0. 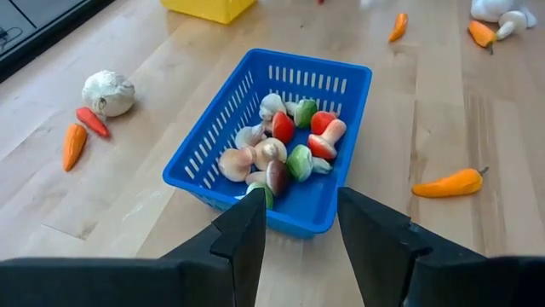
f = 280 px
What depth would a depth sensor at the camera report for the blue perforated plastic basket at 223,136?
It's 23.4 centimetres away.
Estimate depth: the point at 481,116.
Close to 26.7 centimetres.
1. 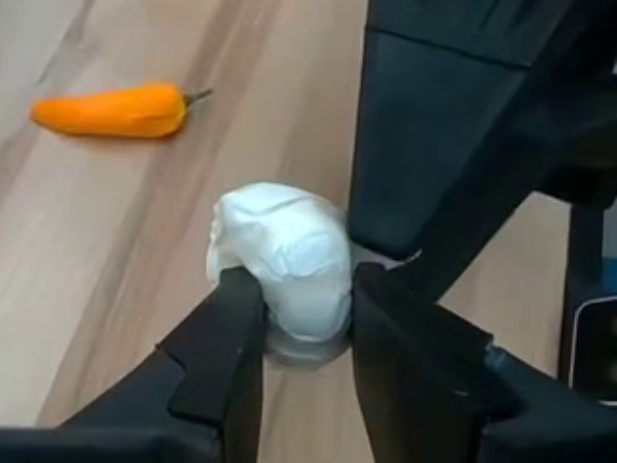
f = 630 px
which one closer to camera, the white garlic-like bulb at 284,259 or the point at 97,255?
It looks like the white garlic-like bulb at 284,259 is nearer.
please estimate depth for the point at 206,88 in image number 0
31.8 centimetres.
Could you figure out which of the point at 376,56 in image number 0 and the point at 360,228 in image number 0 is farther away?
The point at 376,56 in image number 0, by depth.
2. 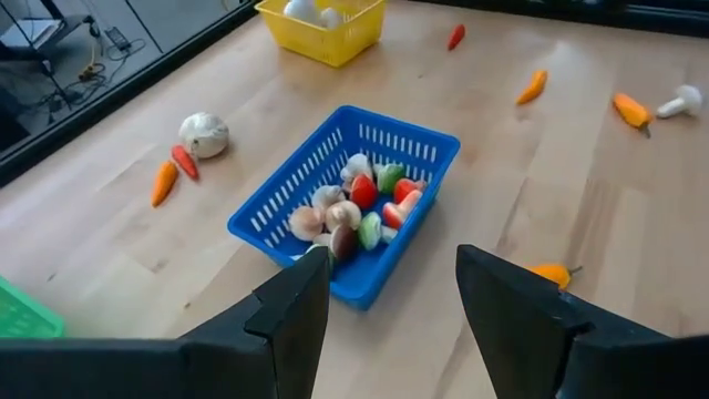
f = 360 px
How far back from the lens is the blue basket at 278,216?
Roughly 28.6 centimetres.
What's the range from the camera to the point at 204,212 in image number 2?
That's 33.6 centimetres.
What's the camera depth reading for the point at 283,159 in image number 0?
That's 23.0 centimetres.
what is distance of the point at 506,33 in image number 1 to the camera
About 10.3 centimetres from the camera.
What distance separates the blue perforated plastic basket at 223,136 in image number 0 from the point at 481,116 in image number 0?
About 24.9 centimetres, straight-line.
